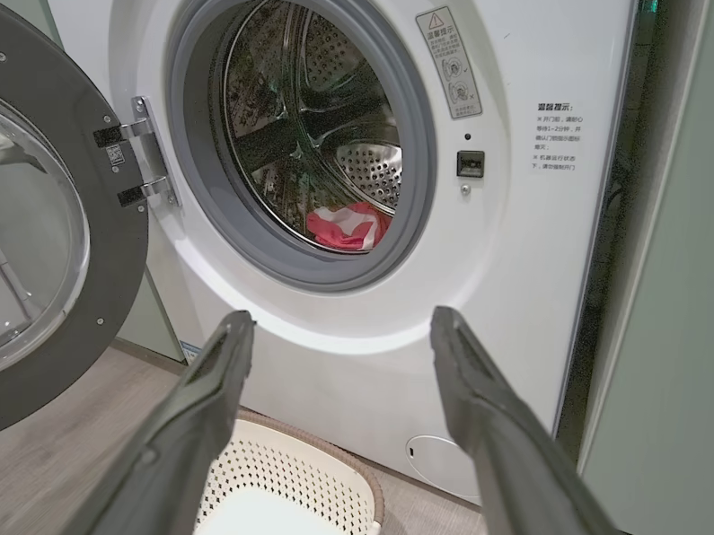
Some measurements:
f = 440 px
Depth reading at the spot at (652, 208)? 12.4 inches
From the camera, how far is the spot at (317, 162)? 30.9 inches
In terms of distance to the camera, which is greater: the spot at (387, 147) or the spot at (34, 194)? The spot at (387, 147)
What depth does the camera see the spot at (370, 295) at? 19.9 inches
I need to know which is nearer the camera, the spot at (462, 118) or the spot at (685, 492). The spot at (462, 118)
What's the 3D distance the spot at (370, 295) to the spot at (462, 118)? 8.9 inches
